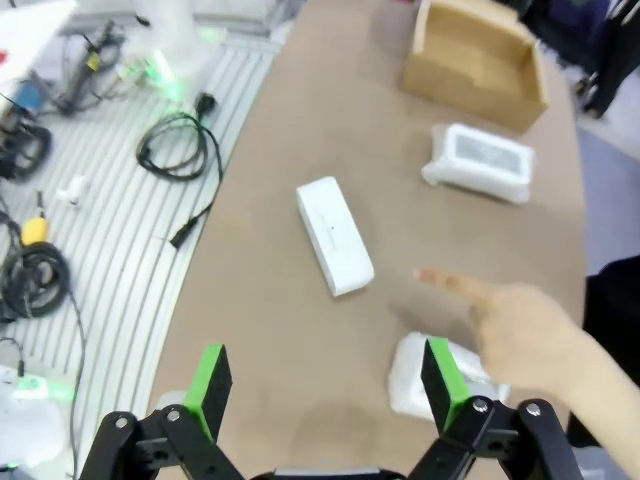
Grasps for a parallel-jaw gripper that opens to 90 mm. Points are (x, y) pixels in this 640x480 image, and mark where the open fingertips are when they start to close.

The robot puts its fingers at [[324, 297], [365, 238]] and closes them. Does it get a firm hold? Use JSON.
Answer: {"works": true}

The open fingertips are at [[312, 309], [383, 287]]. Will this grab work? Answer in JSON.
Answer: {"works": false, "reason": "off_balance"}

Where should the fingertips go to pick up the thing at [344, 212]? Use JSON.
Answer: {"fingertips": [[302, 242], [363, 234]]}

